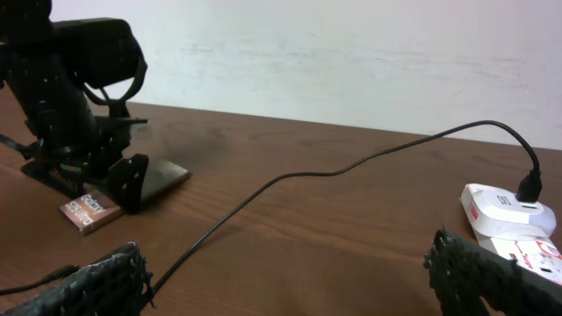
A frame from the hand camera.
What's the fingertip-to-target distance if the target is the socket at (515, 219)? No need to be exact.
=> 30 cm, roughly.
